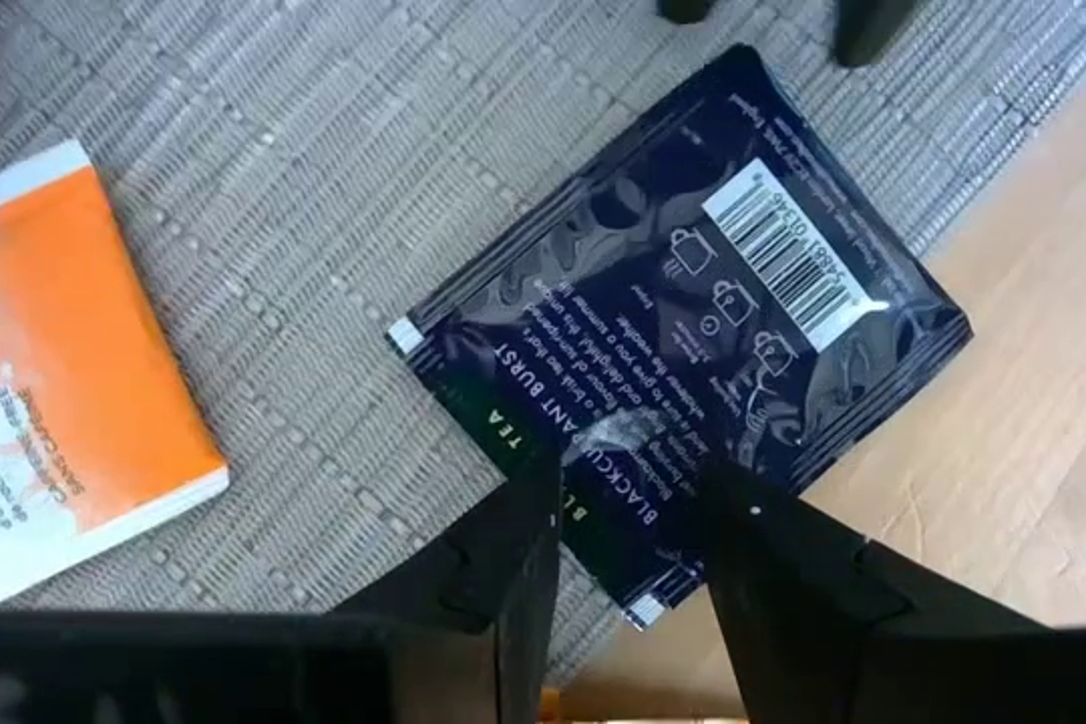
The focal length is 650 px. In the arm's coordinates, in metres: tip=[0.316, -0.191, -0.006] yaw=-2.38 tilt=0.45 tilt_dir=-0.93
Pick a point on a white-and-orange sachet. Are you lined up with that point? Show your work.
White-and-orange sachet: pixel (39, 383)
Going straight down, the gripper lands at: (609, 481)
Gap right in the image ≈ -0.087 m
Gap up in the image ≈ 0.016 m
Image right, in the arm's axes = (cos(yaw), sin(yaw)) = (cos(-2.38), sin(-2.38)) = (-0.724, -0.690)
Image up, in the arm's axes = (-sin(yaw), cos(yaw)) = (0.690, -0.724)
Move = gap right × image right + gap up × image up = -0.087 × (-0.724, -0.690) + 0.016 × (0.690, -0.724) = (0.074, 0.048) m
Target = tip + move = (0.316, -0.191) + (0.074, 0.048) = (0.390, -0.143) m
Distance to move = √(0.074² + 0.048²) = 0.088 m
Lined up (within 0.02 m)? 0.088 ≥ 0.02, so no
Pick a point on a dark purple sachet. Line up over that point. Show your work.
Dark purple sachet: pixel (692, 411)
Going straight down, the gripper lands at: (609, 481)
Gap right in the image ≈ 0.011 m
Gap up in the image ≈ 0.012 m
Image right, in the arm's axes = (cos(yaw), sin(yaw)) = (cos(-2.38), sin(-2.38)) = (-0.724, -0.690)
Image up, in the arm's axes = (-sin(yaw), cos(yaw)) = (0.690, -0.724)
Move = gap right × image right + gap up × image up = 0.011 × (-0.724, -0.690) + 0.012 × (0.690, -0.724) = (0.000, -0.016) m
Target = tip + move = (0.316, -0.191) + (0.000, -0.016) = (0.316, -0.207) m
Distance to move = √(0.000² + (-0.016)²) = 0.016 m
Already lined up (within 0.02 m)? 0.016 < 0.02, so yes
